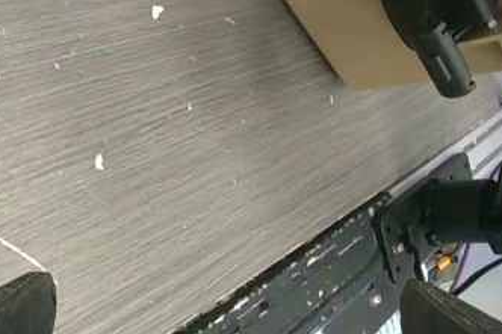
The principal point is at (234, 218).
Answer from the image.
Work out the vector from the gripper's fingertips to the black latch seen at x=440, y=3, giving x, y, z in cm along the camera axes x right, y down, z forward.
(12.4, -14.4, 20.0)

